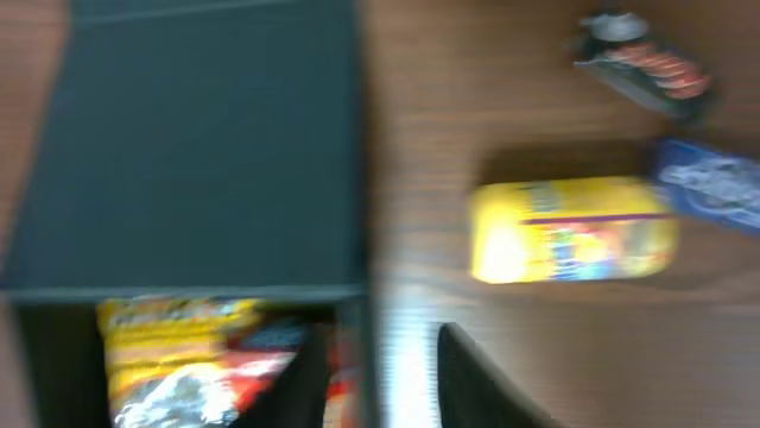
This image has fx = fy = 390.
With respect to the TCP, which is closer, the yellow packet at pixel (570, 232) or the dark candy bar at pixel (641, 64)?
A) the dark candy bar B) the yellow packet
Answer: B) the yellow packet
How far must I push the gripper forward so the fingertips line up with the blue packet at pixel (713, 192)?
A) 8.6 inches B) 5.1 inches
Answer: B) 5.1 inches
Give the horizontal offset in the image from the fingertips to the blue packet at pixel (713, 192).
A) 7.5 inches left B) 7.5 inches right
Answer: B) 7.5 inches right
